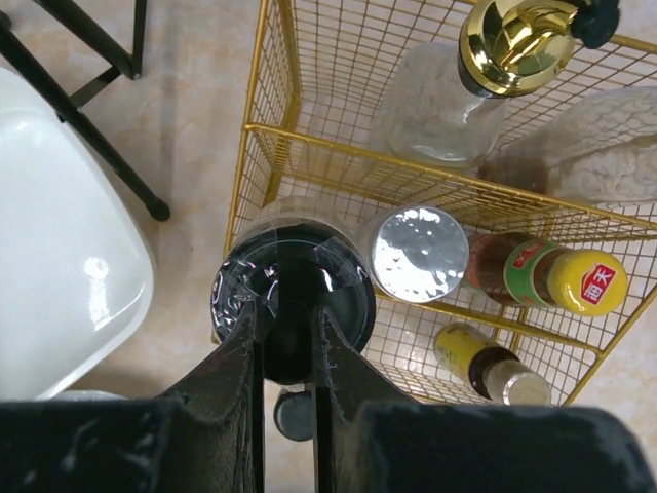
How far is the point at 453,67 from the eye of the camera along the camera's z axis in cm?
18.2

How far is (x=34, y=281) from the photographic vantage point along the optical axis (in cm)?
43.5

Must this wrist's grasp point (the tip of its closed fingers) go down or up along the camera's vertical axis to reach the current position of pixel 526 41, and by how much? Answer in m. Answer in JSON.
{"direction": "up", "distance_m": 0.083}

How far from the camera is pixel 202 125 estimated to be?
0.437 m

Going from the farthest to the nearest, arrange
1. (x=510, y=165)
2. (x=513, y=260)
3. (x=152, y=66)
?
(x=152, y=66)
(x=510, y=165)
(x=513, y=260)

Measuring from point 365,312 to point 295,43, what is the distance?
0.690 ft

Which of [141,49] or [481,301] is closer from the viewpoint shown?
[141,49]

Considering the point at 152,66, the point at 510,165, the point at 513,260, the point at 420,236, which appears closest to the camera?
the point at 420,236

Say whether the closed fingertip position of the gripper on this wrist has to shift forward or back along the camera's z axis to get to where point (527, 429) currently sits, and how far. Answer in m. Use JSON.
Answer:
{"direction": "back", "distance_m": 0.115}

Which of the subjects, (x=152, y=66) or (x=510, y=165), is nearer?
(x=510, y=165)

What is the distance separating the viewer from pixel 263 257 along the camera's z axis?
0.166 metres

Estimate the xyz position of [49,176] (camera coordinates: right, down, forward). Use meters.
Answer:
(-0.281, -0.071, 0.431)

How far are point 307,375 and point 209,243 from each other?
14.69 inches

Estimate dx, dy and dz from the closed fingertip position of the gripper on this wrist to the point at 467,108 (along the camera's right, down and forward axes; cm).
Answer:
(6.8, -7.7, 3.4)

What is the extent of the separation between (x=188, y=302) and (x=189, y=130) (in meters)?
0.172

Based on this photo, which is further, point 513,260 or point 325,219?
point 513,260

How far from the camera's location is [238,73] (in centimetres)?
43.7

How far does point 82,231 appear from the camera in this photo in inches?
17.09

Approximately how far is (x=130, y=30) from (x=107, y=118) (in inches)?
3.61

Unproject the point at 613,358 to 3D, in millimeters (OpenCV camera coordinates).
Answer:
(283, 112, 451)

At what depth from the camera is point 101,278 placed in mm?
436

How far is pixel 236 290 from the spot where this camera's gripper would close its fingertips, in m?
0.030

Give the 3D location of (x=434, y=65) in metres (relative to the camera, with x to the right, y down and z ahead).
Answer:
(0.046, -0.079, 0.196)

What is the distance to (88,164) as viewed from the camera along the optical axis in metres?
0.357

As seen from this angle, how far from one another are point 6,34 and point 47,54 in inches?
9.68

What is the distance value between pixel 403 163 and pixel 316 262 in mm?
96

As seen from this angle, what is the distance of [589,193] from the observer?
0.236 meters
